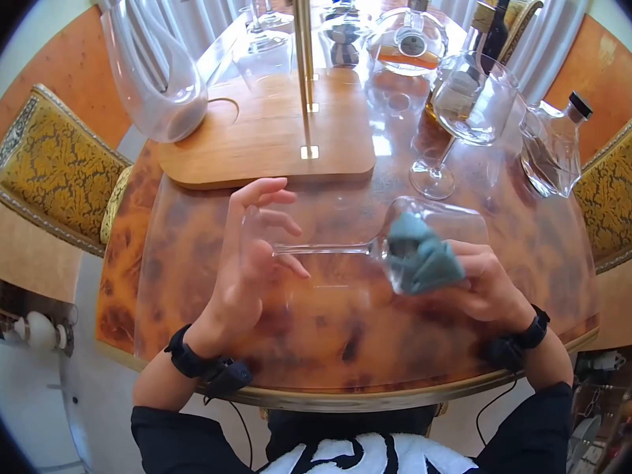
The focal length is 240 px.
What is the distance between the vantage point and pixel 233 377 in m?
0.222

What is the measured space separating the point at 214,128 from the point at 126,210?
0.237 m

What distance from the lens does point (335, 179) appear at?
0.347 m

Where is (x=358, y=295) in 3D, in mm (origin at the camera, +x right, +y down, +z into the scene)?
(52, 71, 290)

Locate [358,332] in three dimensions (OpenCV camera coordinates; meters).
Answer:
(0.050, 0.114, 0.274)

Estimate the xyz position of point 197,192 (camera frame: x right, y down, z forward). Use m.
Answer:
(-0.194, -0.072, 0.362)

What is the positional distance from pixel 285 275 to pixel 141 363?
0.897 feet

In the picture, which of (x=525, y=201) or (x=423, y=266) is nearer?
(x=423, y=266)

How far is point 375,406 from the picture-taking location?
0.336 metres

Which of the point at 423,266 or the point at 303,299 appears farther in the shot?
the point at 303,299

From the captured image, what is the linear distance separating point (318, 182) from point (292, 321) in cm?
19.5

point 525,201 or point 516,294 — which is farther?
point 525,201

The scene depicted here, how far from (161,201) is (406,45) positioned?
1.864 ft

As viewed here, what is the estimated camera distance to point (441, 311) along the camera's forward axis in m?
0.270

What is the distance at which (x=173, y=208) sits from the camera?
14.08 inches

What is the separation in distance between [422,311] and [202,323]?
0.251 meters

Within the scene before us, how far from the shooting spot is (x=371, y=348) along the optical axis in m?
0.265

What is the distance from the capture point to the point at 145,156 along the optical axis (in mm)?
408

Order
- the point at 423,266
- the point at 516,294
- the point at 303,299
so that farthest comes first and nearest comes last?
the point at 303,299 > the point at 516,294 > the point at 423,266

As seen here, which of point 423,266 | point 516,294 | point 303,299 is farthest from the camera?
point 303,299

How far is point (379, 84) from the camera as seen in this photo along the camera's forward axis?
1.534 ft

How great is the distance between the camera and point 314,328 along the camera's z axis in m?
0.282

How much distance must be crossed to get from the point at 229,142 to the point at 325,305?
293 mm
